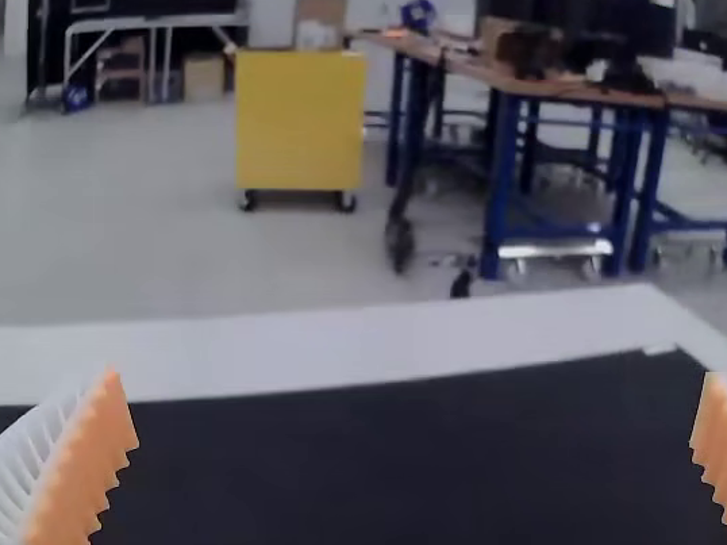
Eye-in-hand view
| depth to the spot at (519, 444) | 0.833 m |
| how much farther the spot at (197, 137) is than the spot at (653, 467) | 4.992 m |
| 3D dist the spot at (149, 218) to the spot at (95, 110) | 3.364 m |
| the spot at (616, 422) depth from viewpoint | 0.883 m |
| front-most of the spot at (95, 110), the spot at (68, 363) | The spot at (68, 363) |
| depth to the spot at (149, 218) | 3.920 m |
